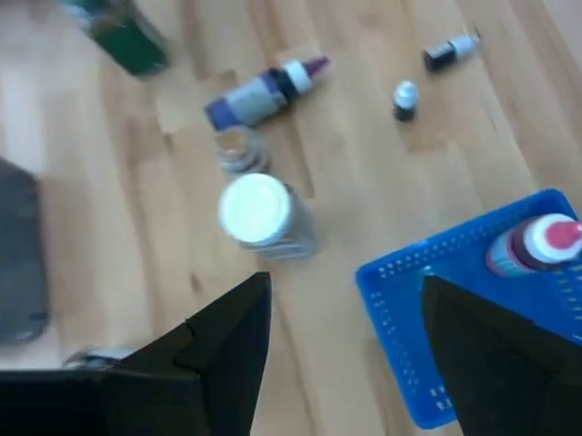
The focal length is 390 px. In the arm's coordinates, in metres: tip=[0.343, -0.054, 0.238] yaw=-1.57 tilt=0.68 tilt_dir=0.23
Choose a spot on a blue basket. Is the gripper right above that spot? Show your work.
Blue basket: at (568, 298)
Going straight down, the gripper lands at: (371, 324)
Gap right in the image ≈ 0.146 m
Gap up in the image ≈ 0.021 m
Image right, in the arm's axes = (cos(yaw), sin(yaw)) = (cos(-1.57), sin(-1.57)) = (0.001, -1.000)
Image up, in the arm's axes = (-sin(yaw), cos(yaw)) = (1.000, 0.001)
Move = gap right × image right + gap up × image up = 0.146 × (0.001, -1.000) + 0.021 × (1.000, 0.001) = (0.021, -0.146) m
Target = tip + move = (0.343, -0.054) + (0.021, -0.146) = (0.364, -0.200) m
Distance to move = √(0.021² + (-0.146)²) = 0.148 m
Lined up (within 0.02 m)? 0.148 ≥ 0.02, so no
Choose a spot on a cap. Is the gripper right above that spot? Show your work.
Cap: at (255, 201)
Going straight down, the gripper lands at: (371, 324)
Gap right in the image ≈ -0.067 m
Gap up in the image ≈ 0.073 m
Image right, in the arm's axes = (cos(yaw), sin(yaw)) = (cos(-1.57), sin(-1.57)) = (0.001, -1.000)
Image up, in the arm's axes = (-sin(yaw), cos(yaw)) = (1.000, 0.001)
Move = gap right × image right + gap up × image up = -0.067 × (0.001, -1.000) + 0.073 × (1.000, 0.001) = (0.073, 0.067) m
Target = tip + move = (0.343, -0.054) + (0.073, 0.067) = (0.416, 0.013) m
Distance to move = √(0.073² + 0.067²) = 0.099 m
Lined up (within 0.02 m)? 0.099 ≥ 0.02, so no
